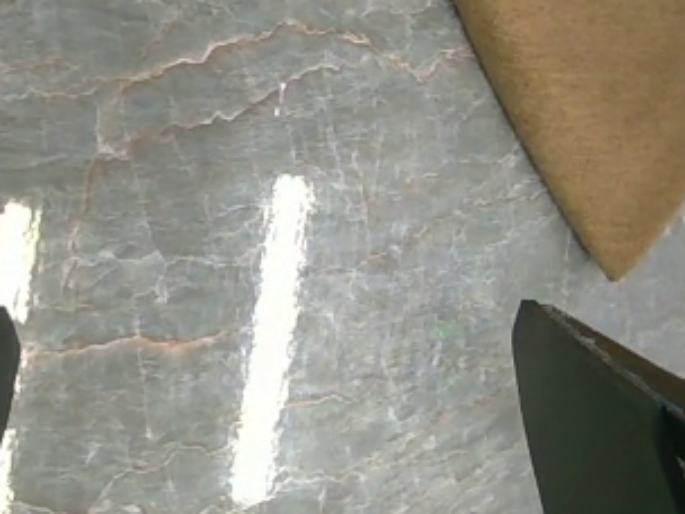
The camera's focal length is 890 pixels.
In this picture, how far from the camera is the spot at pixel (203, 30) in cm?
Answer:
28.3
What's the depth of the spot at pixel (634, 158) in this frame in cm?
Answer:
42.9
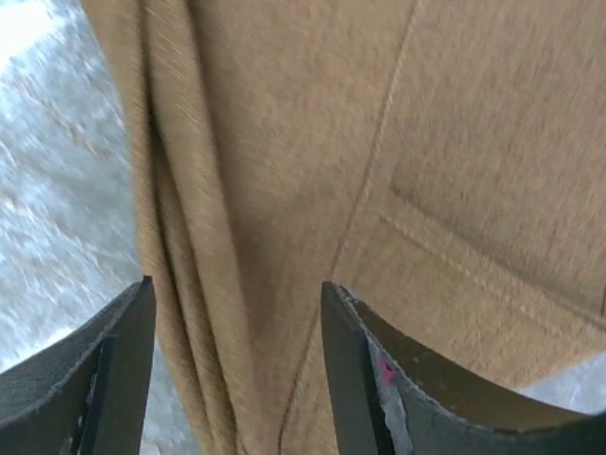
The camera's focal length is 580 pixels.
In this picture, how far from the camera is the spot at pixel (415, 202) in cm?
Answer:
23.1
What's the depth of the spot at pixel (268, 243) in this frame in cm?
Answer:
20.9
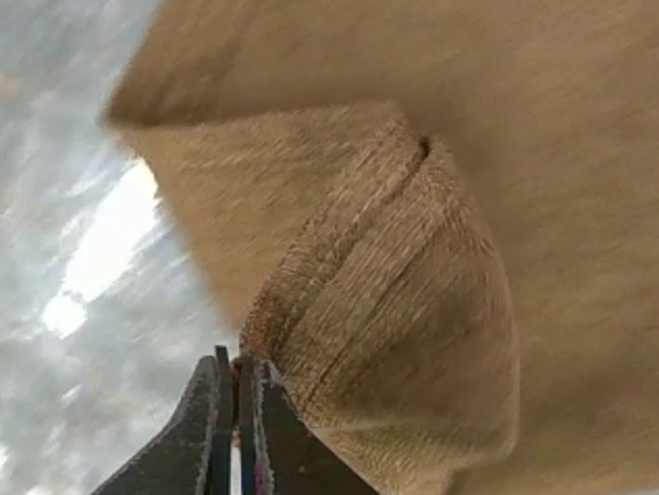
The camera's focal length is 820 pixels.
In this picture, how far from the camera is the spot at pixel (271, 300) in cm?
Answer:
16.7
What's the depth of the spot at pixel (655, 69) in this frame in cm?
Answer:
18.7
